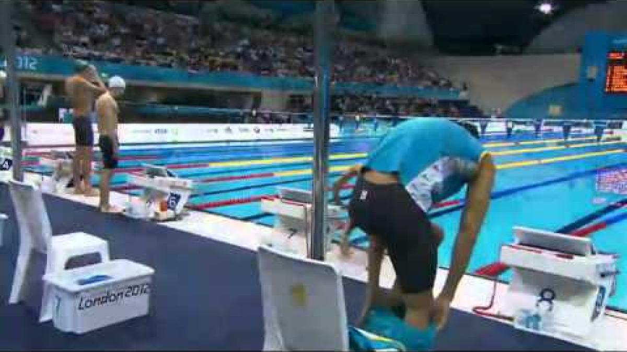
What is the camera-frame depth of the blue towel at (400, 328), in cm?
193.1
